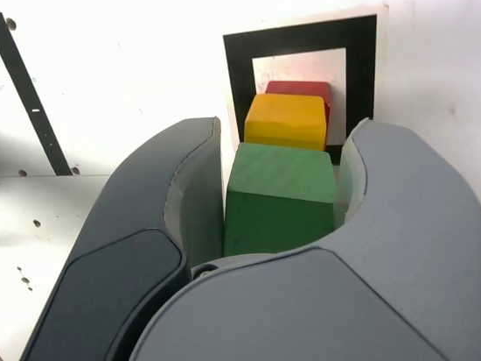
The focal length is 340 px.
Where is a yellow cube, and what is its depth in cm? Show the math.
Position in the image: (280, 119)
Edges: (247, 116), (325, 124)
Size in the image = √((325 − 247)² + (124 − 116)²) = 78 px
True size ≈ 3.9 cm
Distance from the camera = focal length × true size / size in the image = 340 × 3.9 / 78 = 17.0 cm
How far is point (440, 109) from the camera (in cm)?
22.6
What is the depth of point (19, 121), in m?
0.312
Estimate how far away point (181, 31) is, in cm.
23.9
